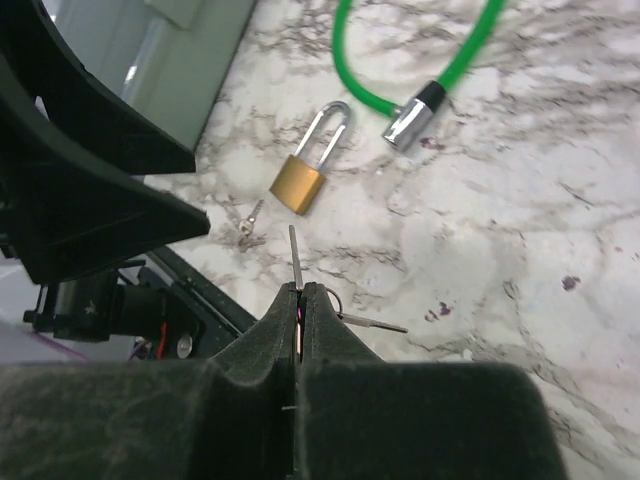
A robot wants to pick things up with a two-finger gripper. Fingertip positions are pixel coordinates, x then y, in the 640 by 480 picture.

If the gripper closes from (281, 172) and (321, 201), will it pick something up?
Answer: Yes

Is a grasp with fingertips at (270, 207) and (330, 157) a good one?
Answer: Yes

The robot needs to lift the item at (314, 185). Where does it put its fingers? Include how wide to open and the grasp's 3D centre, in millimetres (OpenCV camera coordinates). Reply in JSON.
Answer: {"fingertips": [[281, 219], [319, 150]], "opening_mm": 80, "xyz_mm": [-23, -58, 400]}

